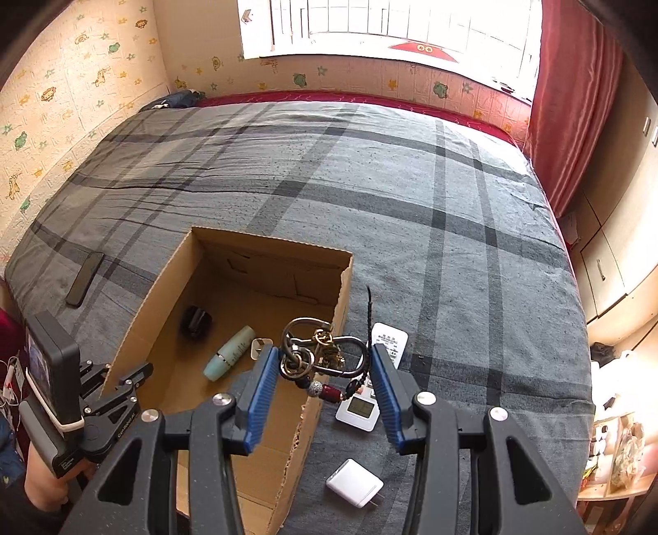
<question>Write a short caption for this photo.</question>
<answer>Gripper holding keys over a bed</answer>
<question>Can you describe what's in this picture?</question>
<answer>A black gripper with blue pads holds a bunch of metal rings and a beaded strap near an open box on a grey plaid bed, with a white remote and a white plug lying beside the box.</answer>
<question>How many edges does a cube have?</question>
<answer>A cube has 12 edges.</answer>
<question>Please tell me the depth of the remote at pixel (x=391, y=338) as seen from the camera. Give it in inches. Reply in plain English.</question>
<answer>Its depth is about 12.1 inches.</answer>
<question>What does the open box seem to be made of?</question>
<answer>Cardboard</answer>
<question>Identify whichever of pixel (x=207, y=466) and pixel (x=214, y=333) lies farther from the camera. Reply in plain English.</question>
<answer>Pixel (x=214, y=333) lies farther out.</answer>
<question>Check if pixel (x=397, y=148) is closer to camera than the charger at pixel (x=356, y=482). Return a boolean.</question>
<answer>False</answer>
